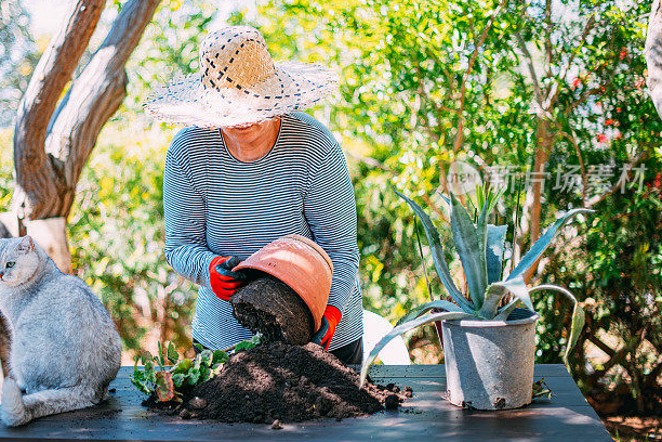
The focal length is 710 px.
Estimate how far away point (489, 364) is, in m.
1.823
